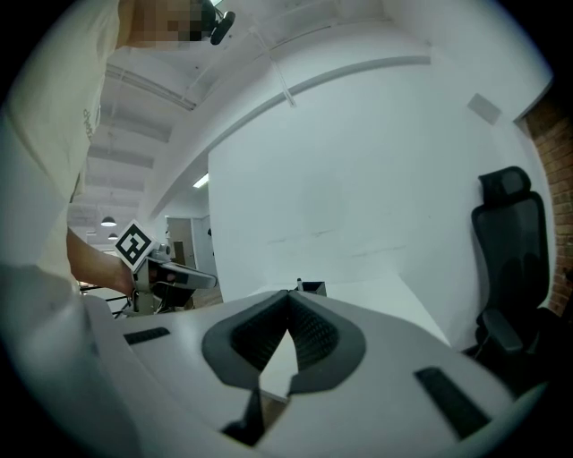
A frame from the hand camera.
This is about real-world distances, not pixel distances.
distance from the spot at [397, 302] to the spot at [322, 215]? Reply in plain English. The segment joining the spot at [397, 302] and the spot at [322, 215] has a length of 509 millimeters.
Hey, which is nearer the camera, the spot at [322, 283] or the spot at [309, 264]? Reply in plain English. Looking at the spot at [322, 283] and the spot at [309, 264], the camera sits closer to the spot at [322, 283].
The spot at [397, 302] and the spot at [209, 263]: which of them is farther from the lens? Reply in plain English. Measured from the camera, the farther of the spot at [397, 302] and the spot at [209, 263] is the spot at [209, 263].
